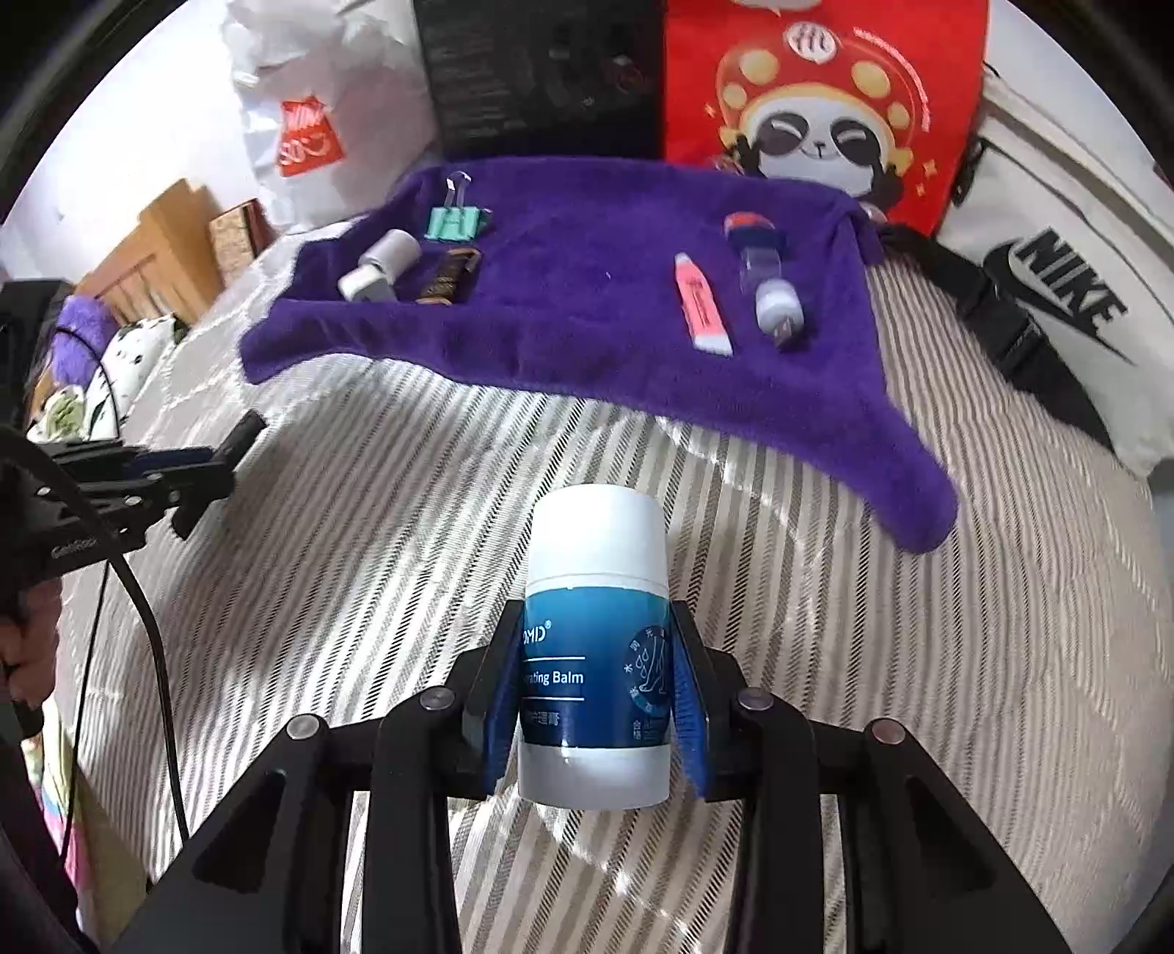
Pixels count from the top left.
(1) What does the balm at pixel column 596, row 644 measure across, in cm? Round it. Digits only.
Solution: 3
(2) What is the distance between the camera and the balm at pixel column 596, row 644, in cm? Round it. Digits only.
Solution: 9
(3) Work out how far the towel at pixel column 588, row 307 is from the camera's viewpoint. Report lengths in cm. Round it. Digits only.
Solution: 22
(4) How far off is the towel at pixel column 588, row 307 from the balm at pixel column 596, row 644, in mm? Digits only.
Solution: 183
